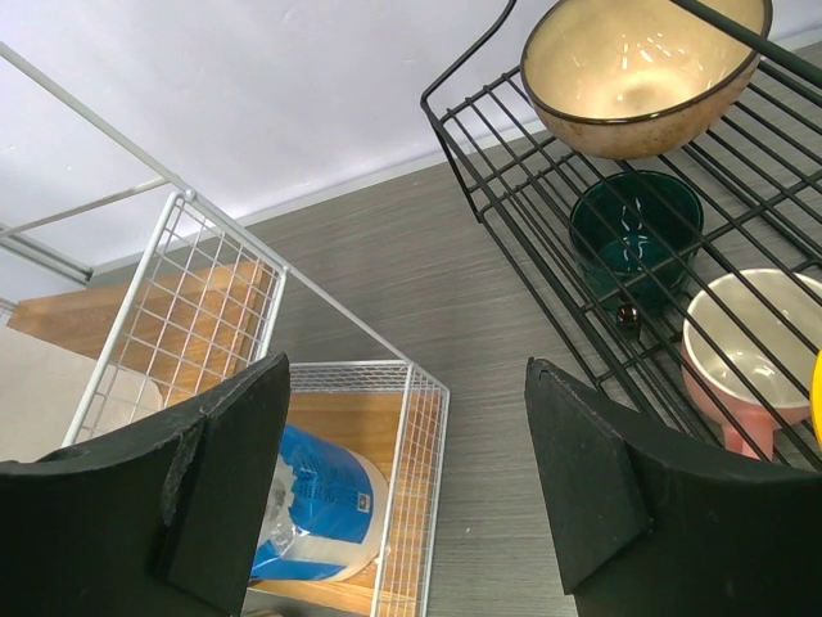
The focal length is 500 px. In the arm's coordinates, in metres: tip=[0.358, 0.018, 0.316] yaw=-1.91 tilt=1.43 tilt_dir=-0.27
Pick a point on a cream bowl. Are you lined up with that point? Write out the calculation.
Cream bowl: at (629, 77)
Going straight down, the gripper lands at: (588, 513)
Error right in the picture ~ 0.099 m
Error up in the picture ~ 0.242 m
Picture right, in the arm's axes = (cos(yaw), sin(yaw)) = (cos(-1.91), sin(-1.91)) = (-0.333, -0.943)
Picture up, in the arm's axes = (-sin(yaw), cos(yaw)) = (0.943, -0.333)
Move = error right * picture right + error up * picture up = 0.099 * (-0.333, -0.943) + 0.242 * (0.943, -0.333) = (0.195, -0.174) m
Target = tip + move = (0.358, 0.018) + (0.195, -0.174) = (0.553, -0.156) m
Length of the move = sqrt(0.195**2 + (-0.174)**2) = 0.261 m
Lined up (within 0.02 m)? 0.261 >= 0.02, so no
